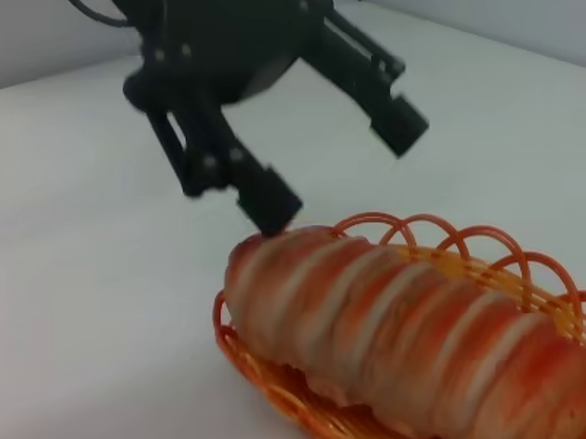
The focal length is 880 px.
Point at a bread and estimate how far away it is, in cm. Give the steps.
Position in the image: (411, 341)
Edges: (375, 415), (440, 270)
Span in pixels = √((440 - 375)² + (415 - 270)²) = 159 px
Actual span ≈ 5.5 cm
Depth = focal length × actual span / span in pixels = 880 × 5.5 / 159 = 30.4 cm
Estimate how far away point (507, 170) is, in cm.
53.4
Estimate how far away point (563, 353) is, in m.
0.289
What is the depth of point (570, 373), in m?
0.285
